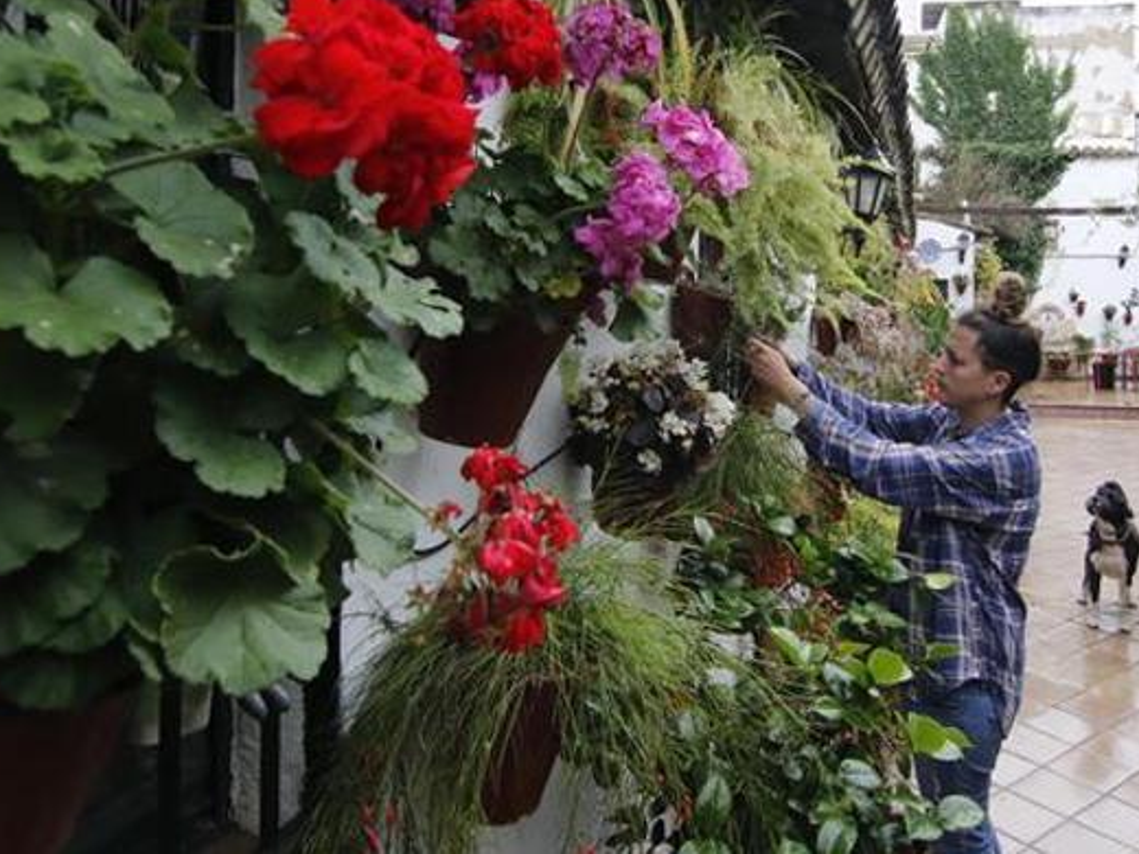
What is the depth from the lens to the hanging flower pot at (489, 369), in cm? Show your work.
Opposite edges: (420, 345), (566, 345)
True size across the view: about 22.0 cm
Size in pixels = 566 - 420 = 146 px
Focal length: about 1070 px
Depth = focal length * true size / size in pixels = 1070 * 22.0 / 146 = 161.2 cm
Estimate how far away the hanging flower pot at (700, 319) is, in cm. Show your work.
Opposite edges: (702, 287), (702, 359)
True size across the view: about 17.4 cm
Size in pixels = 359 - 287 = 72 px
Depth = focal length * true size / size in pixels = 1070 * 17.4 / 72 = 258.6 cm
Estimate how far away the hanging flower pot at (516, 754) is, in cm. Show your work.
Opposite edges: (553, 684), (500, 827)
True size across the view: about 21.7 cm
Size in pixels = sqrt((553 - 500)^2 + (827 - 684)^2) = 153 px
Depth = focal length * true size / size in pixels = 1070 * 21.7 / 153 = 151.8 cm
